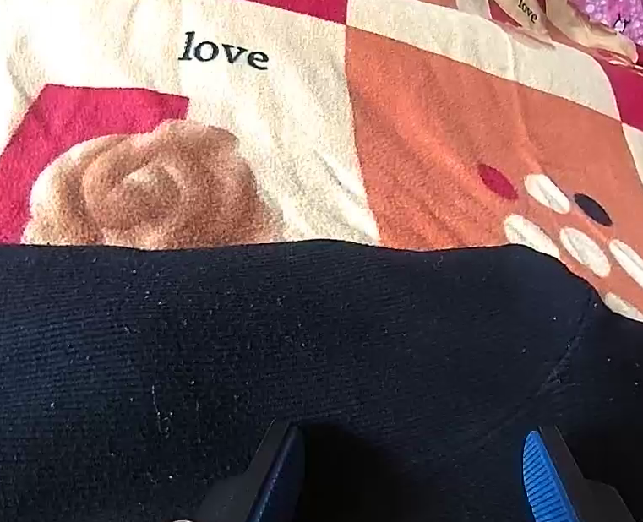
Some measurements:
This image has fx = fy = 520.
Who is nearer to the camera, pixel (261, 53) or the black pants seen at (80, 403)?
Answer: The black pants seen at (80, 403).
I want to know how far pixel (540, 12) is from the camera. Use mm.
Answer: Approx. 875 millimeters.
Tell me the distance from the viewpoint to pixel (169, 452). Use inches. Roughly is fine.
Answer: Approx. 4 inches.
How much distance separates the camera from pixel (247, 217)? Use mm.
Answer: Approx. 214 millimeters.
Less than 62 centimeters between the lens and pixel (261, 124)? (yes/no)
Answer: Yes.
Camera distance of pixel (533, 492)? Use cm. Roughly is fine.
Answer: Approx. 10 centimeters.
